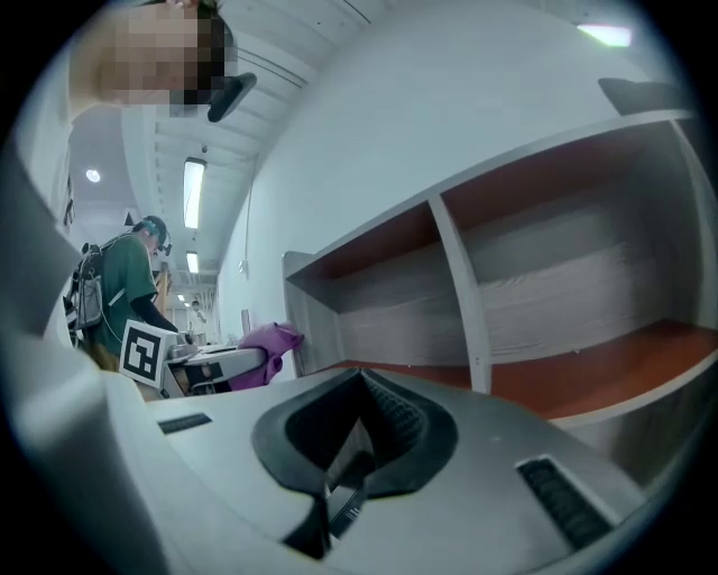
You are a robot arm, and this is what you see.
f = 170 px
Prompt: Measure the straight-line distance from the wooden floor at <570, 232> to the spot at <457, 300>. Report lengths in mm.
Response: I don't see the wooden floor anywhere in the frame.

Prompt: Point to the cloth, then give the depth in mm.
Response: <268, 337>, 213 mm

